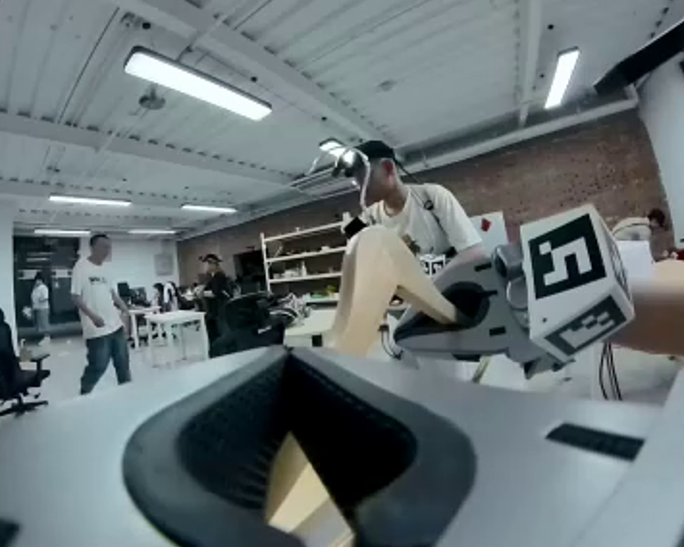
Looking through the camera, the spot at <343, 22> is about 1.60 m away.
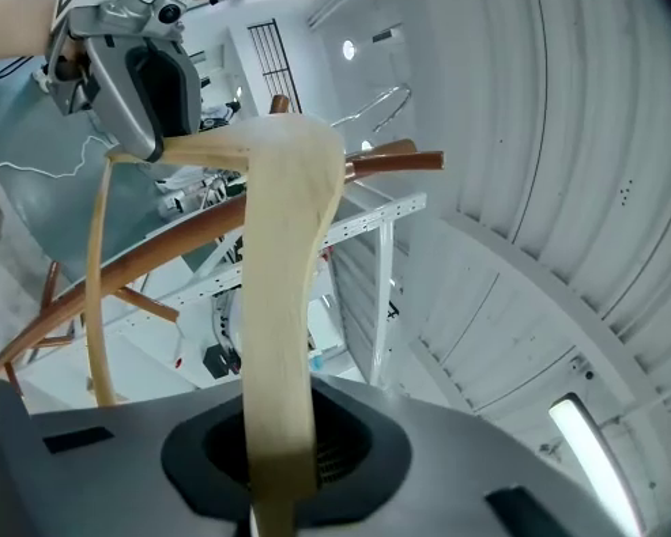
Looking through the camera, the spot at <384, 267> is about 0.72 m away.
